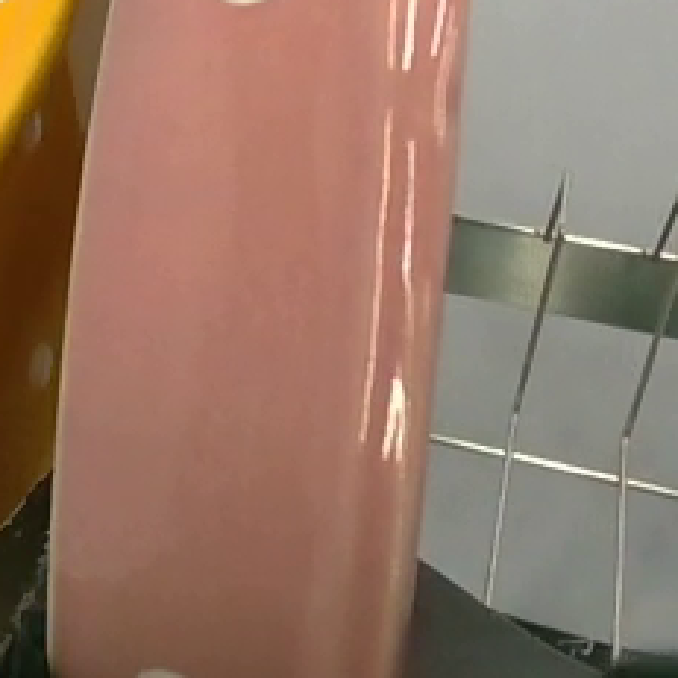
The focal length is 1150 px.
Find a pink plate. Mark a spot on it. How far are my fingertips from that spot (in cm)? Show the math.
Where the fingertips would meet: pixel (188, 470), depth ≈ 14.9 cm
Pink plate: pixel (271, 148), depth ≈ 7.6 cm
Forward = object depth − fingertip depth = 7.6 − 14.9 = -7.3 cm
Right of the fingertips ≈ 0.6 cm
Down from the fingertips ≈ -3.1 cm
Straight-line distance = √(forward² + right² + down²) = √((-7.3)² + 0.6² + (-3.1)²) = 8.0 cm
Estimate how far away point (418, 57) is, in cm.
7.5
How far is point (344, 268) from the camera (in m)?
0.074
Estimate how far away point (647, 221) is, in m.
0.439
